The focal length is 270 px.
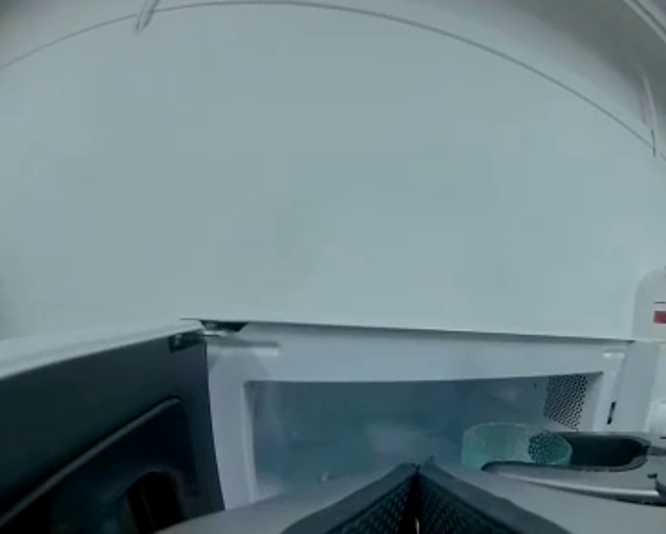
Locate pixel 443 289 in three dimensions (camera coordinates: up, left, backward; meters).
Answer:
(-0.061, -0.325, -0.776)

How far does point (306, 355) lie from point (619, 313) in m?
1.405

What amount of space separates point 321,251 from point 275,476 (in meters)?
0.586

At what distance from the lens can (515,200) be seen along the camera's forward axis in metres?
0.826

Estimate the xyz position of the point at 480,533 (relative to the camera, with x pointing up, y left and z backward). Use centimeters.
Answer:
(-7.3, -3.7, -4.6)

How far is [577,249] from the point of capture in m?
0.814

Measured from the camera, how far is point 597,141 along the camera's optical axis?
2.942 ft

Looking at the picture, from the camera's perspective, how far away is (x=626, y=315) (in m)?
0.787

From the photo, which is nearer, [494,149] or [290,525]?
[290,525]

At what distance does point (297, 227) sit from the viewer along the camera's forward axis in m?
0.787

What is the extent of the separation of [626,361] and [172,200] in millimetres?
999

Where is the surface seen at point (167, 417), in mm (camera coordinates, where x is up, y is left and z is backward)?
(-48, 61, -85)

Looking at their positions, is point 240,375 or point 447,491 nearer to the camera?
point 447,491

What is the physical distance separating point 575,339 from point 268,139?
0.873 m

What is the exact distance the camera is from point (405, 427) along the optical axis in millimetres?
379

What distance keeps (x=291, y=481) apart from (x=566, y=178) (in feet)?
4.214

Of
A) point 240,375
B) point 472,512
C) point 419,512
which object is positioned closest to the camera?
point 472,512

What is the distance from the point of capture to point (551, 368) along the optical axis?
0.144m

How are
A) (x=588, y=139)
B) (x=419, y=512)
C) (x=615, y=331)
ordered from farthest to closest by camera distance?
1. (x=588, y=139)
2. (x=615, y=331)
3. (x=419, y=512)

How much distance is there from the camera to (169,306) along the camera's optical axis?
0.755 m

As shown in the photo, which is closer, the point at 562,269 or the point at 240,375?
the point at 240,375

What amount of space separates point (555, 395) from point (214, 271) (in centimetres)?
79.5

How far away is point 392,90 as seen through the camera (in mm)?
861
